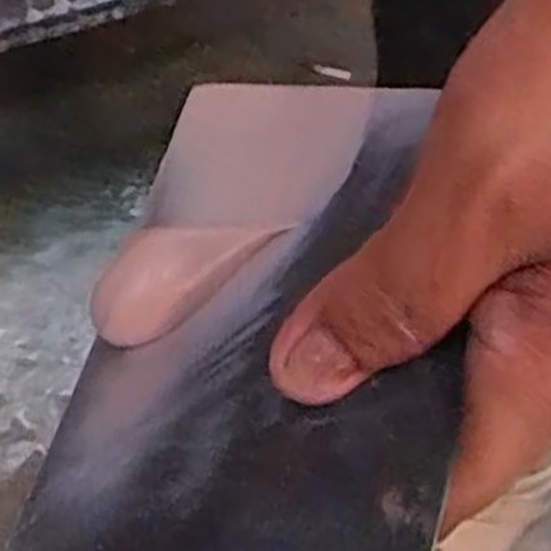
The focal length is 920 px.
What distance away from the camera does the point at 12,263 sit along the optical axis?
0.82 meters

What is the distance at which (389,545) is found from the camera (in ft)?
0.56

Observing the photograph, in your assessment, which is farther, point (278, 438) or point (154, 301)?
point (154, 301)

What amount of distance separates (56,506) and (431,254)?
0.10 m

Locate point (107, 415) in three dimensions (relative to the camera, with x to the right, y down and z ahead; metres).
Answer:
(-0.039, 0.033, 0.214)

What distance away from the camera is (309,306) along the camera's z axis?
18.8 centimetres

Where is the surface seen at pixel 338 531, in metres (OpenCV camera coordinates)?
(0.012, 0.050, 0.180)

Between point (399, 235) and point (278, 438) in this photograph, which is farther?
point (278, 438)

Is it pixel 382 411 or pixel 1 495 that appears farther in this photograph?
pixel 1 495

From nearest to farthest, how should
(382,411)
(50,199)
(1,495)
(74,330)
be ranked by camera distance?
(382,411)
(1,495)
(74,330)
(50,199)

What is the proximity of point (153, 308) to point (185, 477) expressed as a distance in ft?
0.14

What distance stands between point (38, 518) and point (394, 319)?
0.10 metres

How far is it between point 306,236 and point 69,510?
8.3 cm

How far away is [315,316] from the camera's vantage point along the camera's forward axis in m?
0.18

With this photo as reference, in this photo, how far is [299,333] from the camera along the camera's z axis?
187mm

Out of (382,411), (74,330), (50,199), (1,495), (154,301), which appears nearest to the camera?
(382,411)

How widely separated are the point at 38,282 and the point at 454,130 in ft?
2.21

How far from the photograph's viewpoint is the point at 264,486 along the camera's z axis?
0.19 m

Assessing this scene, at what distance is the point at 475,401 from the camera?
17.1 cm

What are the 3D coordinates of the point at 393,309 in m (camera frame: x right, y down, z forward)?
(0.022, 0.006, 0.174)

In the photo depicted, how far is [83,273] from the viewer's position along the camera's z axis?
2.630ft

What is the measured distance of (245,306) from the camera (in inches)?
8.52

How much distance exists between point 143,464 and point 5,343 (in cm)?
57.6
